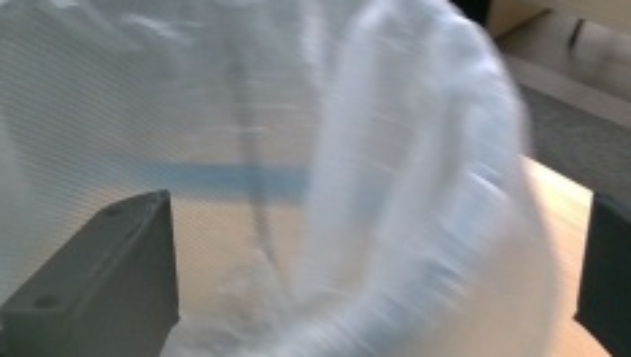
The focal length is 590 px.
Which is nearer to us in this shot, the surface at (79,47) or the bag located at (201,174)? I'd say the surface at (79,47).
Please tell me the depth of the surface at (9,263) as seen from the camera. It's roughly 266 mm from the lens.
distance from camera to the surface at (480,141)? Roughly 144 mm.
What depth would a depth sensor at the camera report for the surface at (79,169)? I'd estimate 286 mm.
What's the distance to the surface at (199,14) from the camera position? Looks like 269 mm.
